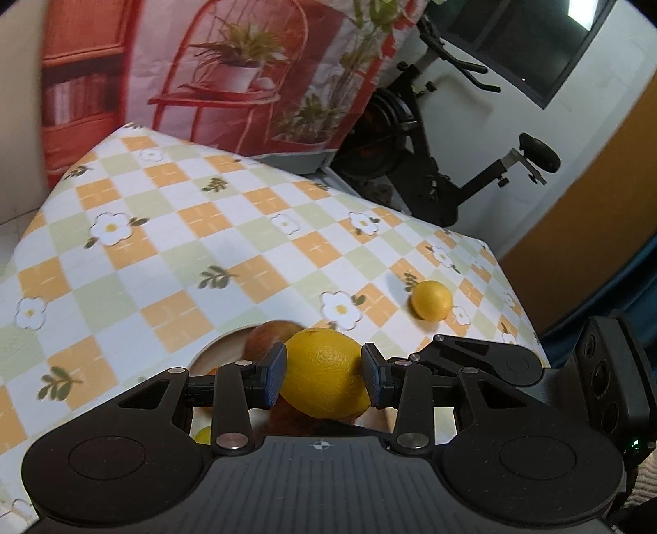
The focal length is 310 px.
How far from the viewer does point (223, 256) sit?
341mm

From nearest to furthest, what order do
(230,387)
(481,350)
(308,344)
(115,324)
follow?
(230,387) → (308,344) → (481,350) → (115,324)

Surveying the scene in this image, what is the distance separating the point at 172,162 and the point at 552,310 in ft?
3.760

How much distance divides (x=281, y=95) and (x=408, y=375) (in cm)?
102.2

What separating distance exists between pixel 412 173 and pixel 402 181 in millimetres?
73

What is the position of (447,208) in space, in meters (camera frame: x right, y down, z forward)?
(0.574, -0.321, 1.304)

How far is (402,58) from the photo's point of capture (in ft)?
3.701

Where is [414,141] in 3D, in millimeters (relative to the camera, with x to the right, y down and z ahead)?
(415, -617, 1255)

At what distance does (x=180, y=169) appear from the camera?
1.320 ft

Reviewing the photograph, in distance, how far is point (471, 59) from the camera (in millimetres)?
1111

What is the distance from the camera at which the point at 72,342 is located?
20.0cm

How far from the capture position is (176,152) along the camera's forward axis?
0.426 m

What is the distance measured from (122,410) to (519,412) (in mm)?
103

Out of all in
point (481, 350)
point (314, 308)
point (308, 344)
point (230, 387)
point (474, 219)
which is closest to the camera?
point (230, 387)

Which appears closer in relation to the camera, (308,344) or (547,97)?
(308,344)

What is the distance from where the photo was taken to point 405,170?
1.350m

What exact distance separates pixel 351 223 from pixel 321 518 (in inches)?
18.88

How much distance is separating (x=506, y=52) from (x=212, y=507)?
1.863 meters

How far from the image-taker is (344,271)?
41.4 centimetres

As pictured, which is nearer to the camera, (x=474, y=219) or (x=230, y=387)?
(x=230, y=387)

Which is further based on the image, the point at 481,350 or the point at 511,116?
the point at 511,116

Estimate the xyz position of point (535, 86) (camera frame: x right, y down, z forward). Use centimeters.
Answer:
(106.8, -96.1, 103.5)

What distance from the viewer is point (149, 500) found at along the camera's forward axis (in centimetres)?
3.8
